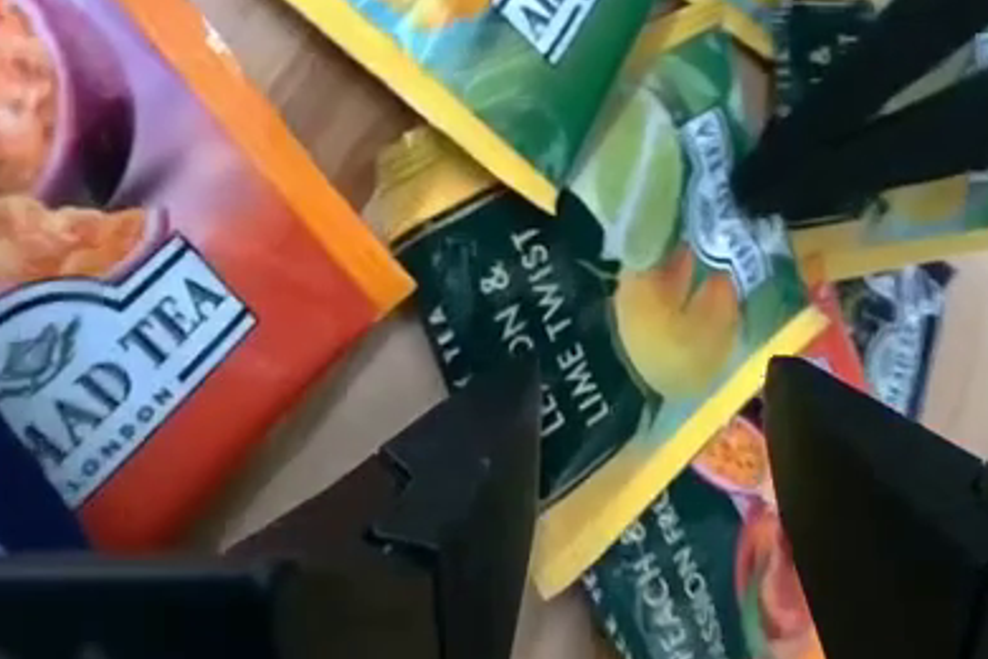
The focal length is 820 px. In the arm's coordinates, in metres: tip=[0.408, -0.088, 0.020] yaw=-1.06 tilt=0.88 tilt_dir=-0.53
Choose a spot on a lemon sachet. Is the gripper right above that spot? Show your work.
Lemon sachet: at (654, 272)
Spot straight below the gripper: (605, 391)
Error right in the picture ~ 0.010 m
Error up in the picture ~ 0.017 m
Picture right, in the arm's axes = (cos(yaw), sin(yaw)) = (cos(-1.06), sin(-1.06)) = (0.489, -0.872)
Picture up, in the arm's axes = (-sin(yaw), cos(yaw)) = (0.872, 0.489)
Move = error right * picture right + error up * picture up = 0.010 * (0.489, -0.872) + 0.017 * (0.872, 0.489) = (0.020, 0.000) m
New position = tip + move = (0.408, -0.088) + (0.020, 0.000) = (0.428, -0.088) m
Length of the move = sqrt(0.020**2 + 0.000**2) = 0.02000 m
Lined up (within 0.02 m)? 0.02000 >= 0.02, so no
